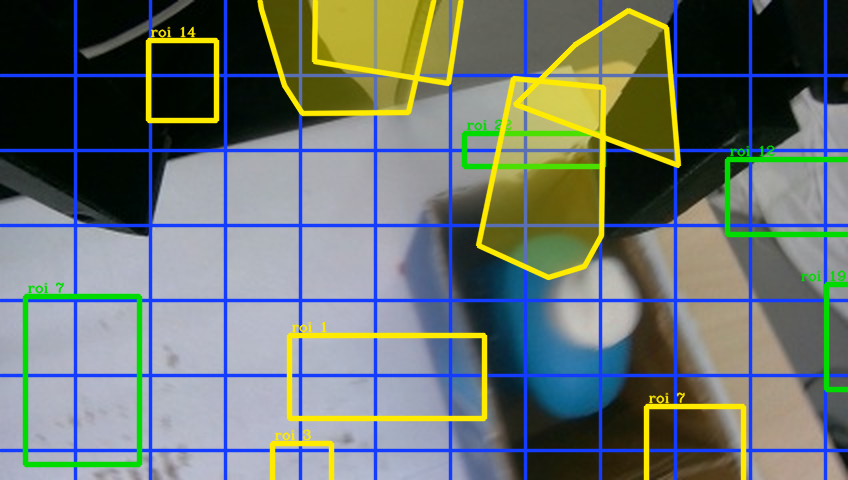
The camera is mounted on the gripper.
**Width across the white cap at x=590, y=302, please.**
0.033 metres

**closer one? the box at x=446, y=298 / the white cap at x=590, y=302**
the white cap

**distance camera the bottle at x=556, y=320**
0.172 metres

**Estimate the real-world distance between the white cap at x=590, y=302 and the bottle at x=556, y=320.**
0.018 metres

